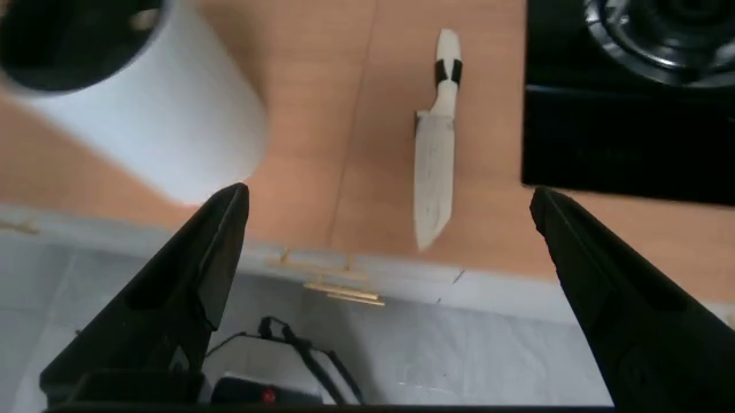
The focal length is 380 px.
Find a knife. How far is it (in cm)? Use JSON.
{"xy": [436, 149], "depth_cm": 42.4}
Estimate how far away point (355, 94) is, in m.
0.485
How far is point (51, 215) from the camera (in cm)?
47.7
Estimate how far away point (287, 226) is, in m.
0.429
